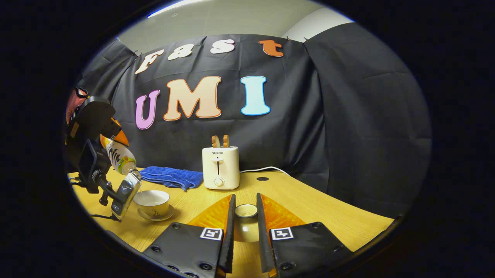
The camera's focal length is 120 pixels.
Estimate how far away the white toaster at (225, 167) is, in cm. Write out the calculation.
Physical size ≈ 13.6 cm
Endpoints: (202, 169), (239, 167)
Size in the image = √((239 - 202)² + (169 - 167)²) = 37 px
Depth = focal length · physical size / size in the image = 120 · 13.6 / 37 = 44.1 cm
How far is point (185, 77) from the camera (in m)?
0.698
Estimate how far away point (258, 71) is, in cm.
76.8
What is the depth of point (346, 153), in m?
0.589
